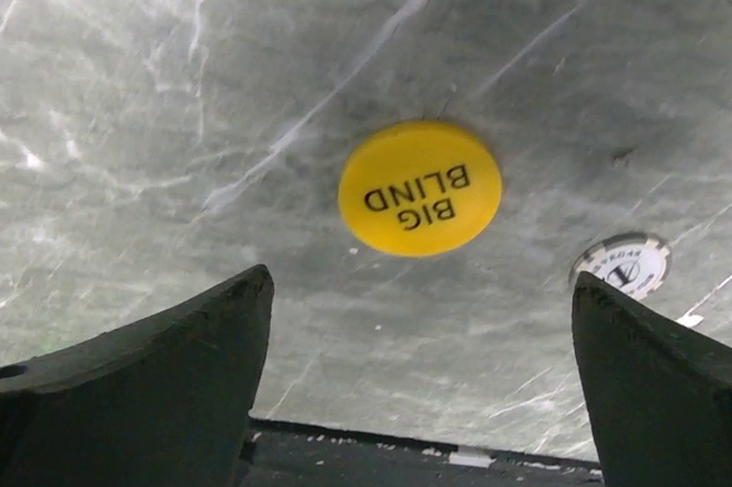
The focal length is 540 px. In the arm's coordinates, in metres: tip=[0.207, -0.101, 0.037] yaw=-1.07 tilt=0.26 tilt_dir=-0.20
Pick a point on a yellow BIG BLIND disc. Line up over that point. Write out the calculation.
Yellow BIG BLIND disc: at (420, 186)
Where the gripper would land: (410, 217)
Error right in the image ≈ 0.003 m
Error up in the image ≈ 0.012 m
Image right, in the arm's axes = (cos(yaw), sin(yaw)) = (cos(-1.07), sin(-1.07)) = (0.480, -0.877)
Image up, in the arm's axes = (-sin(yaw), cos(yaw)) = (0.877, 0.480)
Move = error right * image right + error up * image up = 0.003 * (0.480, -0.877) + 0.012 * (0.877, 0.480) = (0.012, 0.003) m
New position = tip + move = (0.207, -0.101) + (0.012, 0.003) = (0.219, -0.098) m
Length of the move = sqrt(0.012^2 + 0.003^2) = 0.012 m
Lined up before moving (within 0.02 m)? 0.012 < 0.02, so yes
